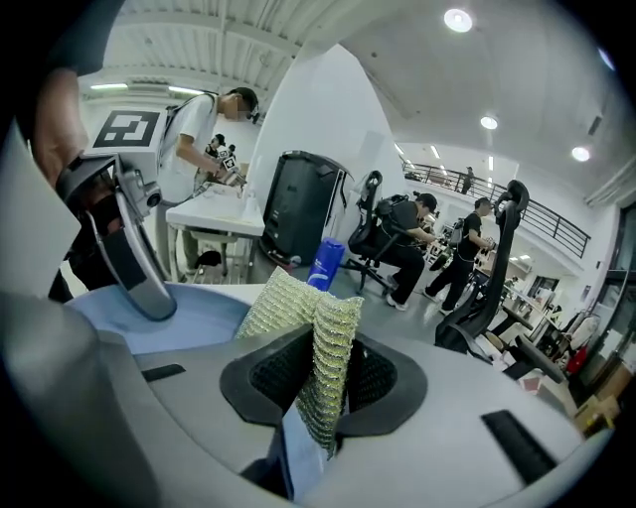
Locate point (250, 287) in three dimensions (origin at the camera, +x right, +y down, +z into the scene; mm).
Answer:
(-183, 84, 341)

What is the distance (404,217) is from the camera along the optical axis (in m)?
1.261

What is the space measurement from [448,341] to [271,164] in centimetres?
184.9

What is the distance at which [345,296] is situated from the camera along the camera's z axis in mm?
1336

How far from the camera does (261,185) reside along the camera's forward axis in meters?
1.358

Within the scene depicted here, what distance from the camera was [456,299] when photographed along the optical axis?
1559 mm

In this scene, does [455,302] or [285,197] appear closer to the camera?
[285,197]

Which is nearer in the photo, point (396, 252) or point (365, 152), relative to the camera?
point (396, 252)

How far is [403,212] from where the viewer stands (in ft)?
4.196

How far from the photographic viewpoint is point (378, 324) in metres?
1.120

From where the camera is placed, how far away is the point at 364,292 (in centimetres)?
149.5

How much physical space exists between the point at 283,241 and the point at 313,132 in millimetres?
1306

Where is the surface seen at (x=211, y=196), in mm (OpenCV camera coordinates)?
(-812, -401, 879)

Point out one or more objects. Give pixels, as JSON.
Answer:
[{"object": "scrubber", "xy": [294, 307]}]

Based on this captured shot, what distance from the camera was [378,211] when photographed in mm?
1422

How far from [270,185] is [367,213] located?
3.343 feet

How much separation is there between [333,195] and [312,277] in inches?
45.42

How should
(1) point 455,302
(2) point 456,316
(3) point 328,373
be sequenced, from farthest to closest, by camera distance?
1. (1) point 455,302
2. (2) point 456,316
3. (3) point 328,373
